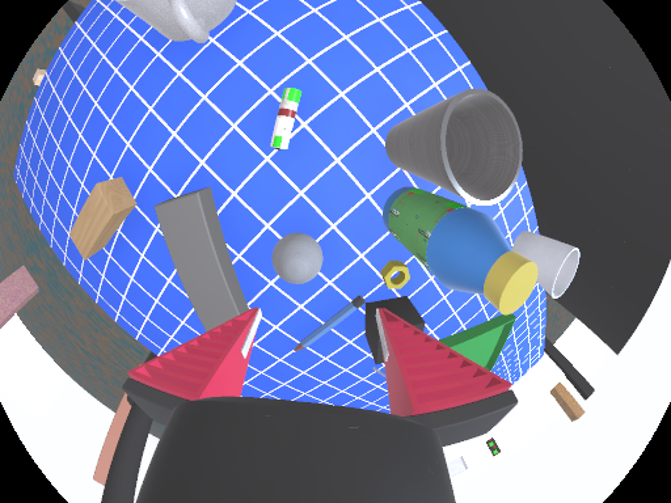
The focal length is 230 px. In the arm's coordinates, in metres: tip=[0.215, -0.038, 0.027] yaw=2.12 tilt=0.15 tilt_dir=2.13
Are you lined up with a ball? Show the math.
Ball: pixel (296, 258)
Where the gripper would land: (310, 253)
Offset right in the image ≈ -0.010 m
Offset up in the image ≈ -0.002 m
Image right, in the arm's axes = (cos(yaw), sin(yaw)) = (cos(2.12), sin(2.12)) = (-0.522, 0.853)
Image up, in the arm's axes = (-sin(yaw), cos(yaw)) = (-0.853, -0.522)
Move = offset right · image right + offset up · image up = -0.010 · (-0.522, 0.853) + (-0.002) · (-0.853, -0.522) = (0.007, -0.007) m
Target = tip + move = (0.215, -0.038) + (0.007, -0.007) = (0.222, -0.045) m
Length of the move = √(0.007² + (-0.007)²) = 0.010 m
Lined up (within 0.02 m)? 0.010 < 0.02, so yes
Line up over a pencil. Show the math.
Pencil: pixel (330, 322)
Where the gripper would land: (310, 253)
Offset right in the image ≈ 0.017 m
Offset up in the image ≈ -0.096 m
Image right, in the arm's axes = (cos(yaw), sin(yaw)) = (cos(2.12), sin(2.12)) = (-0.522, 0.853)
Image up, in the arm's axes = (-sin(yaw), cos(yaw)) = (-0.853, -0.522)
Move = offset right · image right + offset up · image up = 0.017 · (-0.522, 0.853) + (-0.096) · (-0.853, -0.522) = (0.073, 0.065) m
Target = tip + move = (0.215, -0.038) + (0.073, 0.065) = (0.288, 0.027) m
Length of the move = √(0.073² + 0.065²) = 0.098 m
Lined up already (within 0.02 m)? 0.098 ≥ 0.02, so no
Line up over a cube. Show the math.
Cube: pixel (397, 308)
Where the gripper would land: (310, 253)
Offset right in the image ≈ 0.087 m
Offset up in the image ≈ -0.079 m
Image right, in the arm's axes = (cos(yaw), sin(yaw)) = (cos(2.12), sin(2.12)) = (-0.522, 0.853)
Image up, in the arm's axes = (-sin(yaw), cos(yaw)) = (-0.853, -0.522)
Move = offset right · image right + offset up · image up = 0.087 · (-0.522, 0.853) + (-0.079) · (-0.853, -0.522) = (0.022, 0.115) m
Target = tip + move = (0.215, -0.038) + (0.022, 0.115) = (0.237, 0.077) m
Length of the move = √(0.022² + 0.115²) = 0.117 m
Lined up already (within 0.02 m)? 0.117 ≥ 0.02, so no
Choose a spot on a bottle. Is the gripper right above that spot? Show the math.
Bottle: pixel (460, 246)
Where the gripper would land: (310, 253)
Offset right in the image ≈ 0.076 m
Offset up in the image ≈ 0.028 m
Image right, in the arm's axes = (cos(yaw), sin(yaw)) = (cos(2.12), sin(2.12)) = (-0.522, 0.853)
Image up, in the arm's axes = (-sin(yaw), cos(yaw)) = (-0.853, -0.522)
Move = offset right · image right + offset up · image up = 0.076 · (-0.522, 0.853) + 0.028 · (-0.853, -0.522) = (-0.064, 0.050) m
Target = tip + move = (0.215, -0.038) + (-0.064, 0.050) = (0.151, 0.012) m
Length of the move = √((-0.064)² + 0.050²) = 0.081 m
Lined up (within 0.02 m)? 0.081 ≥ 0.02, so no
